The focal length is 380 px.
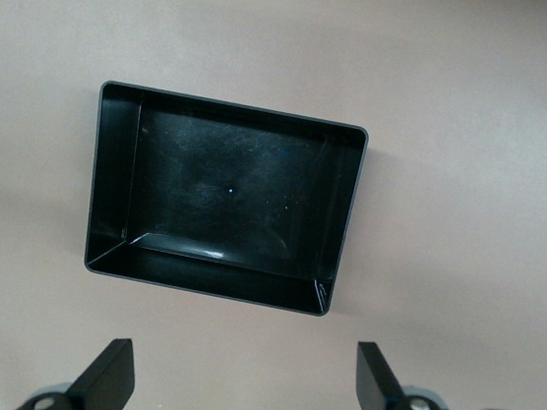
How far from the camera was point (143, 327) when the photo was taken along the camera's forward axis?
2.003 feet

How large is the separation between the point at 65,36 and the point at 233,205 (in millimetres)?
339

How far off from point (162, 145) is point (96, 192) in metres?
0.118

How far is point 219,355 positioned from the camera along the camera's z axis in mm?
612

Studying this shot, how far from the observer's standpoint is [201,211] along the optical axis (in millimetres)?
576

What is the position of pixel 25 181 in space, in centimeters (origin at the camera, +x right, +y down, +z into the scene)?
(-38.1, -3.6, 57.9)

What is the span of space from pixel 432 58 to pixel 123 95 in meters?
0.421

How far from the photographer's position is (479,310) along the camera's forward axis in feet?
1.896

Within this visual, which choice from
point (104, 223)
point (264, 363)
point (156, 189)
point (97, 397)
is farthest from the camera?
point (264, 363)

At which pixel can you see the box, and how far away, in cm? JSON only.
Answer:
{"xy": [224, 200], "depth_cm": 57.0}

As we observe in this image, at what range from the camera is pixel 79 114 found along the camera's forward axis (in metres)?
0.560

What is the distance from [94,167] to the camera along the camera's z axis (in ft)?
1.582

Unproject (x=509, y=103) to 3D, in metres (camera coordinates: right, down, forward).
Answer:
(0.328, -0.141, 0.528)

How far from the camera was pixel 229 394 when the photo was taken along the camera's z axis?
24.48 inches

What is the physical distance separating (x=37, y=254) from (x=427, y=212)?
0.605 meters

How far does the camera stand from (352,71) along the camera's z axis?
0.531m

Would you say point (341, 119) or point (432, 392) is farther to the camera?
point (432, 392)
